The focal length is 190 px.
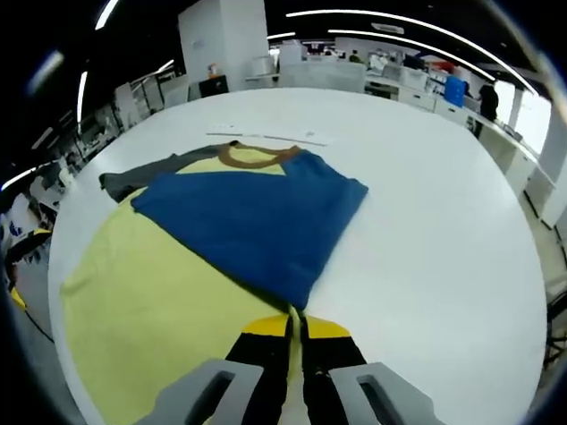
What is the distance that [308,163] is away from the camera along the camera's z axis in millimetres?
236

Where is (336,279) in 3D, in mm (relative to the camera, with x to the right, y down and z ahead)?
(40, 50, 131)

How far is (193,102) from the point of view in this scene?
101.5 cm

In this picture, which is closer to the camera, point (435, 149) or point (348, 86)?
point (435, 149)

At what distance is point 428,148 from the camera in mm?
275

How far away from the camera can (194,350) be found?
96 millimetres

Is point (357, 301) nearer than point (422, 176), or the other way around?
point (357, 301)

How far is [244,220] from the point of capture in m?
0.178

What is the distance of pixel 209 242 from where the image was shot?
0.537 ft

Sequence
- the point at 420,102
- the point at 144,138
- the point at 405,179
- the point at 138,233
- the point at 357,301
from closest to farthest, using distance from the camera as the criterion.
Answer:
the point at 357,301, the point at 138,233, the point at 405,179, the point at 144,138, the point at 420,102

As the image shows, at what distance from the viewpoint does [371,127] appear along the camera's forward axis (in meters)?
0.337

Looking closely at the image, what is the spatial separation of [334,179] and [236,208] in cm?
11.3

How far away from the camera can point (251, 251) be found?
0.495 ft

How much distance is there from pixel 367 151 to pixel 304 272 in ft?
0.728

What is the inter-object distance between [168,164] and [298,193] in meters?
0.275

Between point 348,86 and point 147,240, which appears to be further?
point 348,86

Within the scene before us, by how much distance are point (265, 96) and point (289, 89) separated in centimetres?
14.8

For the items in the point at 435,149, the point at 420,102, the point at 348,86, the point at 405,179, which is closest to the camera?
the point at 405,179

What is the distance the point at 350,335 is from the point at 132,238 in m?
0.251

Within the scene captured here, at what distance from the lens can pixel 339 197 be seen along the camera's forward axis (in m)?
0.183

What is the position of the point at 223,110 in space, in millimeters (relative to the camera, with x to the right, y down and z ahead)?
(-214, -362, 576)

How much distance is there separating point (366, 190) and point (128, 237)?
29.7cm

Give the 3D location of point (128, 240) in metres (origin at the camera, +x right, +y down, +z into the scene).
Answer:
(-0.200, 0.030, 0.181)
